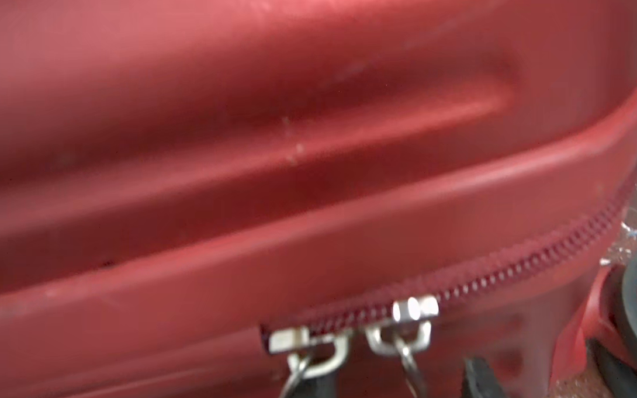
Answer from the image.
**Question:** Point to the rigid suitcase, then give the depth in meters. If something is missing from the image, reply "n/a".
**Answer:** (203, 51), 0.057 metres

